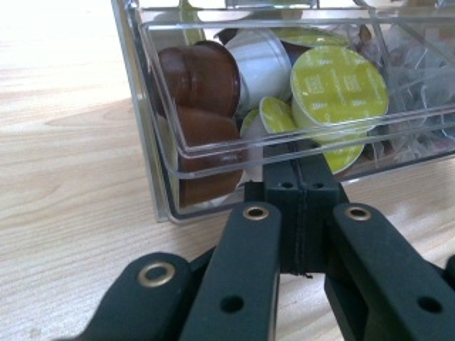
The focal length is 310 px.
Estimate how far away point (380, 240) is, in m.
0.07
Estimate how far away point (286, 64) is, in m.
0.17
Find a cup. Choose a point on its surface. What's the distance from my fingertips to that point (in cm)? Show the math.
Where the fingertips would meet: at (296, 176), depth ≈ 11.2 cm
Cup: at (256, 50), depth ≈ 16.9 cm
Ahead = object depth - fingertip depth = 16.9 - 11.2 = 5.7 cm
Right of the fingertips ≈ -1.7 cm
Down from the fingertips ≈ -6.8 cm
Total distance = sqrt(ahead^2 + right^2 + down^2) = sqrt(5.7^2 + (-1.7)^2 + (-6.8)^2) = 9.0 cm
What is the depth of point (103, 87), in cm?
26.1
